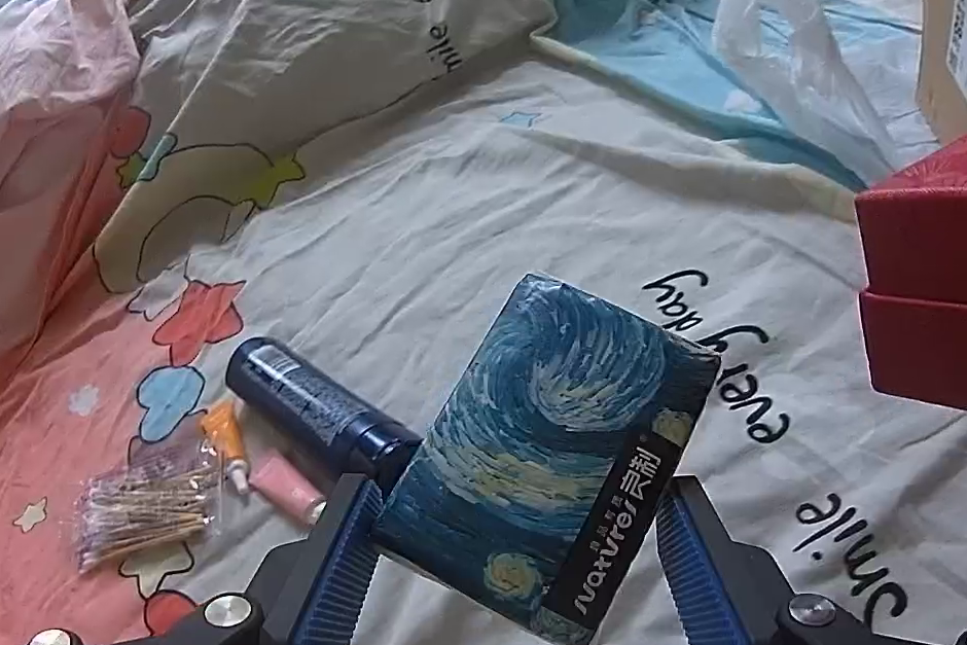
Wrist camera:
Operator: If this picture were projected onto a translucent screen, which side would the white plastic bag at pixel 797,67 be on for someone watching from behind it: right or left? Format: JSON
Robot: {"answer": "left"}
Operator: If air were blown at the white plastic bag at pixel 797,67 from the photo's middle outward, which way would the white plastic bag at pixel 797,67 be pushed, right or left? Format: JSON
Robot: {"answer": "right"}
